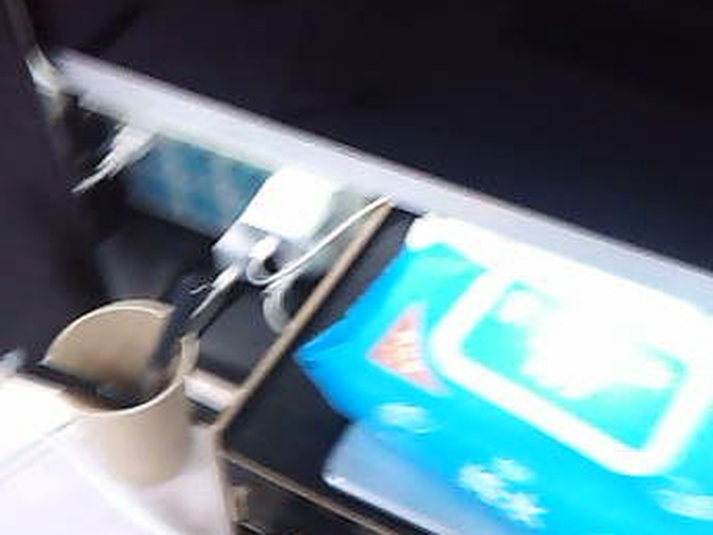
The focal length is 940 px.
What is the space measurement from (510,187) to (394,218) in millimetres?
206

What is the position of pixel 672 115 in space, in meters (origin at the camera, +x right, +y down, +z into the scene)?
(0.099, -0.048, 0.295)

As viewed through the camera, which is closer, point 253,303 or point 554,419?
point 554,419

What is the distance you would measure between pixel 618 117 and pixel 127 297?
435 mm

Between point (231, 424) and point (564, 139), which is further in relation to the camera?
point (231, 424)

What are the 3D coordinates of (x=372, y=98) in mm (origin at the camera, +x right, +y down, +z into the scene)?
(6, -63, 353)

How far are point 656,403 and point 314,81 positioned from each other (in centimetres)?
20.0

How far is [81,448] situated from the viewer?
585mm

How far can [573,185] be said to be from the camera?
1.093 feet

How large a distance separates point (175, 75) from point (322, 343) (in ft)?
0.45

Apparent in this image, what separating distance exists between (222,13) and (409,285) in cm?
15.8

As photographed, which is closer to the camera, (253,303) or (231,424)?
(231,424)

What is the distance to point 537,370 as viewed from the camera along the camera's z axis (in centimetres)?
41.7

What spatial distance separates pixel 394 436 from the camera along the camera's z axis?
1.386ft

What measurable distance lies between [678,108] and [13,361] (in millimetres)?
335

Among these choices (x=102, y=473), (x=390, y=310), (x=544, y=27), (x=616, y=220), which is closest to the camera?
(x=544, y=27)

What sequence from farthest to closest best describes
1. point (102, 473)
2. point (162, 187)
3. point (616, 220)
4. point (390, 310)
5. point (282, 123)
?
point (162, 187) → point (102, 473) → point (390, 310) → point (282, 123) → point (616, 220)

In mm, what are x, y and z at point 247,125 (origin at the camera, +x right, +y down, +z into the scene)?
(-45, -59, 397)

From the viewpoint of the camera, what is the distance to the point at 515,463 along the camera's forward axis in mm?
393

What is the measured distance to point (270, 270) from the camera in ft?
1.96

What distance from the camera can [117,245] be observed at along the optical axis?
2.275ft

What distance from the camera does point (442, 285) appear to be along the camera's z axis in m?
0.45

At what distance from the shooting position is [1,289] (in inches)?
20.46
